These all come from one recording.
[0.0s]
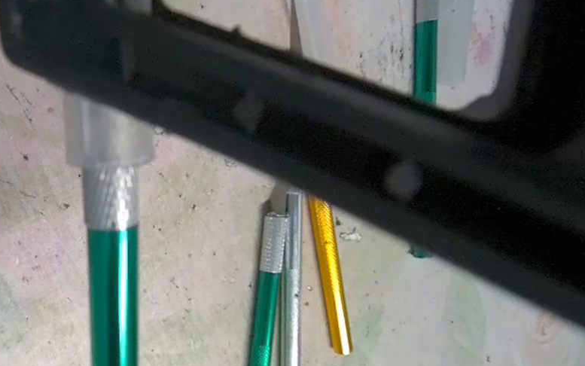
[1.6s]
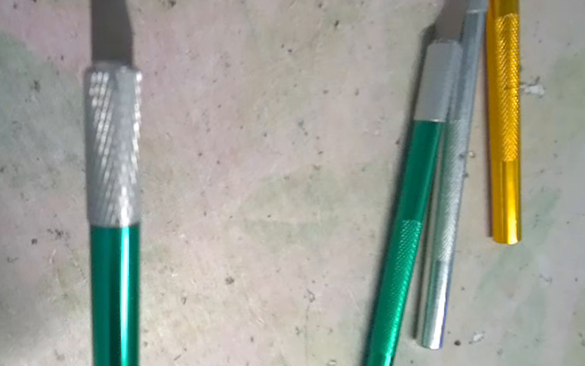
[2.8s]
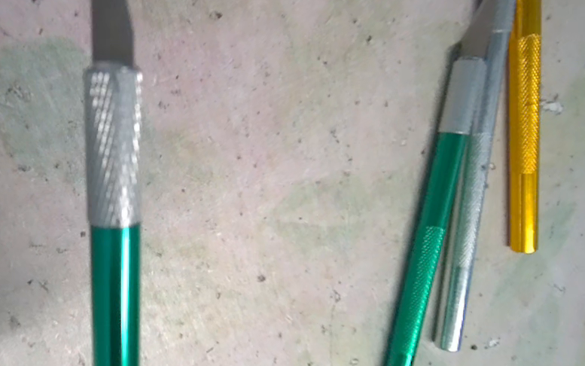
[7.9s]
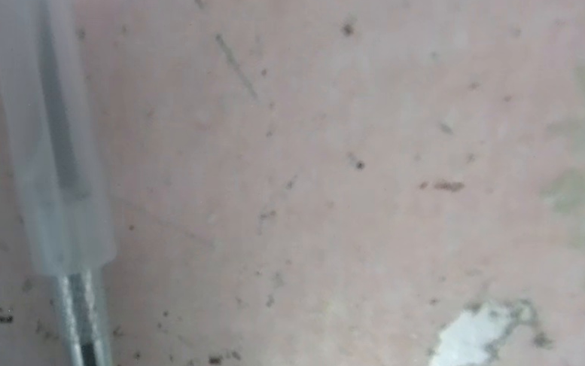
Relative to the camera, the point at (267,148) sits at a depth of 7.8 cm.
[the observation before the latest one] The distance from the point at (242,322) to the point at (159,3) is 8.5 cm.
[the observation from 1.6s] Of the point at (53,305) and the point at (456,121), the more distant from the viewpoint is the point at (456,121).
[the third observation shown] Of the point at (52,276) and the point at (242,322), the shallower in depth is the point at (52,276).
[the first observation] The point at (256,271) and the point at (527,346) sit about 18.7 cm from each other.
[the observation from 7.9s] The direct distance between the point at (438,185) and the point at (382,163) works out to 0.9 cm.
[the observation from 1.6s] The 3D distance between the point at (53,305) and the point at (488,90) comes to 14.1 cm.
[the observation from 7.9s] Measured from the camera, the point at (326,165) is 8.1 cm away.
